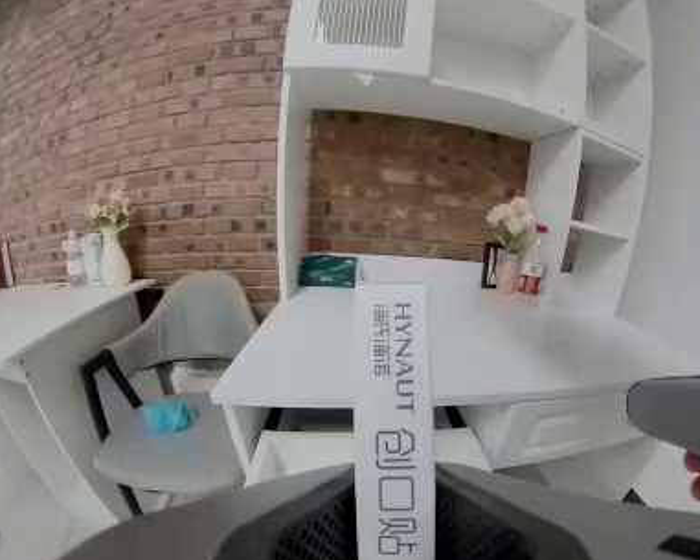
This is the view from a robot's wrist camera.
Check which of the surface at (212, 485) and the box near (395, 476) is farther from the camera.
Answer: The surface at (212, 485).
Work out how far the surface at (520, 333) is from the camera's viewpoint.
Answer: Around 49.7cm.
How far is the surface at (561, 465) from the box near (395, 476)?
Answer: Around 110.7cm.
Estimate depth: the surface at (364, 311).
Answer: Around 8.5cm.
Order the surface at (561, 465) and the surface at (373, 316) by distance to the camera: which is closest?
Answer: The surface at (373, 316).
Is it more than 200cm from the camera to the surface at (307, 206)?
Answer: No.
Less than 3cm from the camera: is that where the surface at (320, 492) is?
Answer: No.
